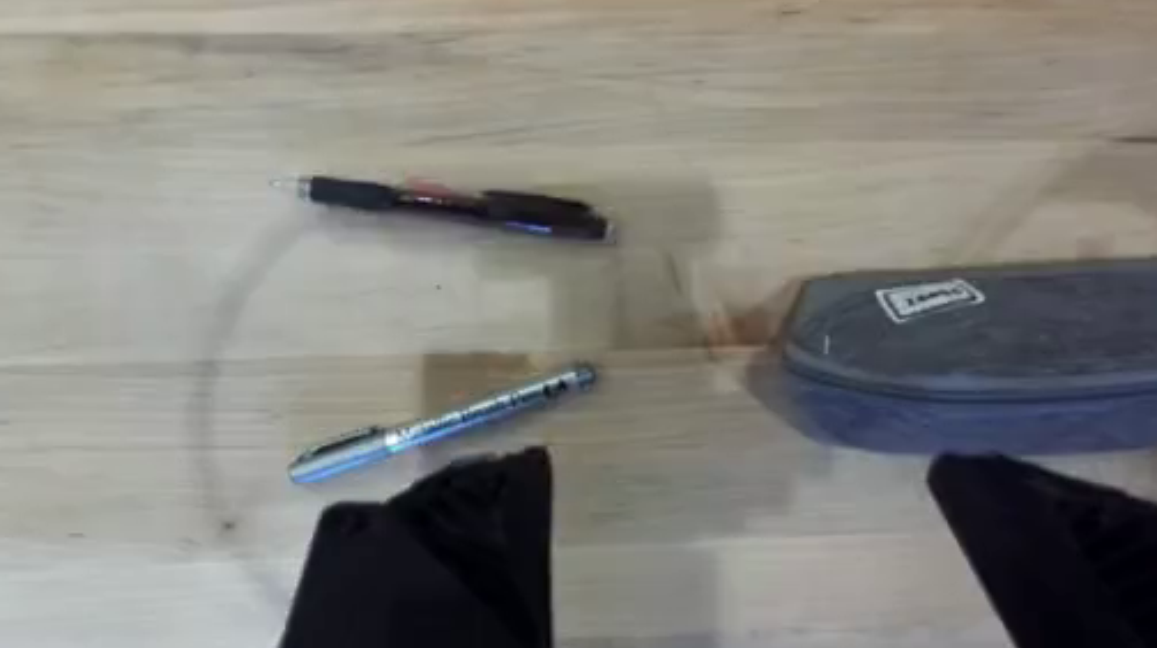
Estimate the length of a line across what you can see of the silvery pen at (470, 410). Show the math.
Physical size ≈ 14.5 cm
Opposite edges: (287, 471), (595, 370)
Apparent size = √((595 - 287)² + (471 - 370)²) = 324 px
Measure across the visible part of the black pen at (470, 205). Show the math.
Physical size ≈ 13.5 cm
Opposite edges: (297, 184), (608, 223)
Apparent size = √((608 - 297)² + (223 - 184)²) = 313 px
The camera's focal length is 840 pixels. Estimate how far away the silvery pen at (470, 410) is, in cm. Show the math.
Distance = focal length · physical size / apparent size = 840 · 14.5 / 324 = 37.6 cm
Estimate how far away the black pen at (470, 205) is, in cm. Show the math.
Distance = focal length · physical size / apparent size = 840 · 13.5 / 313 = 36.2 cm
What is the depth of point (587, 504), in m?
0.39
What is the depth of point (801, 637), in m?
0.41
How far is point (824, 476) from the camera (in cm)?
39.5
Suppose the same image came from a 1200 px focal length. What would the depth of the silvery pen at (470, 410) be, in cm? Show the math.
Distance = focal length · physical size / apparent size = 1200 · 14.5 / 324 = 53.7 cm
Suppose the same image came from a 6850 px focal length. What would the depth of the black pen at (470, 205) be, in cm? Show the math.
Distance = focal length · physical size / apparent size = 6850 · 13.5 / 313 = 295.4 cm
